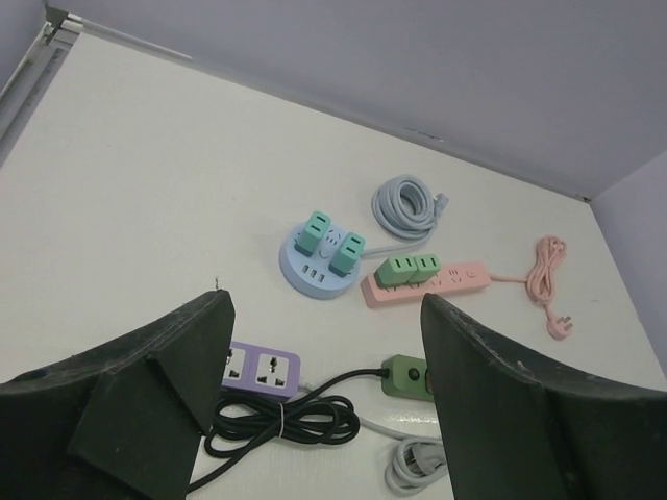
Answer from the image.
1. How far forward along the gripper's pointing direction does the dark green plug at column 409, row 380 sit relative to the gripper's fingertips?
11.5cm
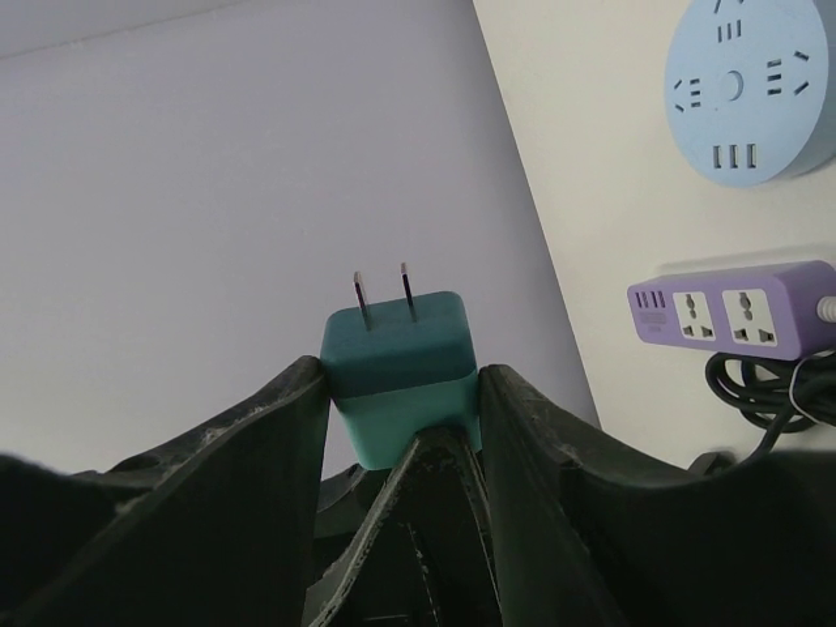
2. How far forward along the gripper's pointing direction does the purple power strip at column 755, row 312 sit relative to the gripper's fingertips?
10.5cm
